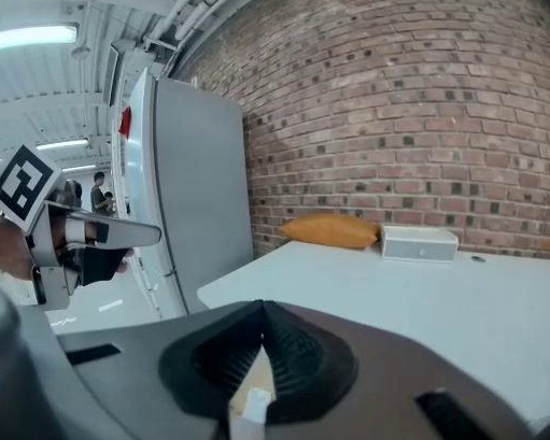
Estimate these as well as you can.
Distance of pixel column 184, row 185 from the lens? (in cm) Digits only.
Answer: 61.2
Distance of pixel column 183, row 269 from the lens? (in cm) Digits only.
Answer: 62.4
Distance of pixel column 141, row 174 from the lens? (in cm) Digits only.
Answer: 48.0
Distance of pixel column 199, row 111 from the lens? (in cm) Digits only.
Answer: 62.3
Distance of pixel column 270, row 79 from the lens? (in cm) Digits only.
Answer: 75.5
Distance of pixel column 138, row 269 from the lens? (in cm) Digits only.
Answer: 84.3
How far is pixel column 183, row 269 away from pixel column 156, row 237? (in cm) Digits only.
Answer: 55.2
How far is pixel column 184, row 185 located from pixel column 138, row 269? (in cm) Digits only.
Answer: 73.9
